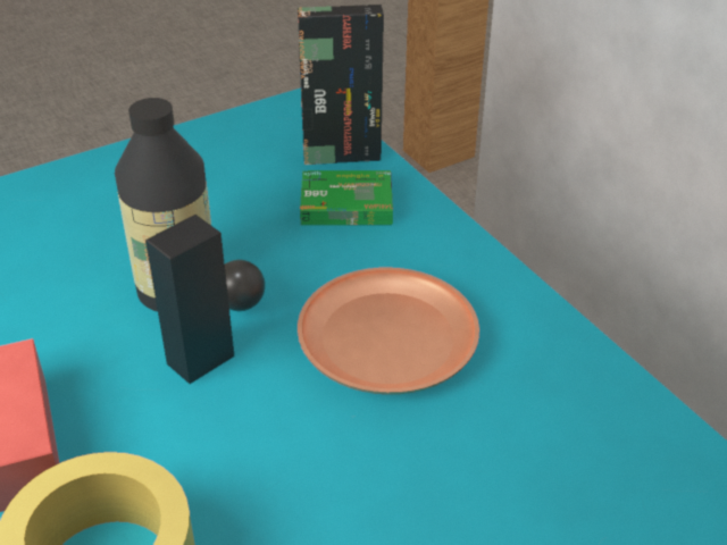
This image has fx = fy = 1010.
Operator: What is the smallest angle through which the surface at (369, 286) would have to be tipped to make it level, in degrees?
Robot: 24
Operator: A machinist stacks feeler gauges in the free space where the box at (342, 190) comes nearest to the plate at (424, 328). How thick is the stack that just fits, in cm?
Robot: 7.2
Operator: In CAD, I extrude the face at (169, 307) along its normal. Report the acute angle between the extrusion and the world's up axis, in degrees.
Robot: 90
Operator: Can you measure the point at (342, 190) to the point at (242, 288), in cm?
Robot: 16.5
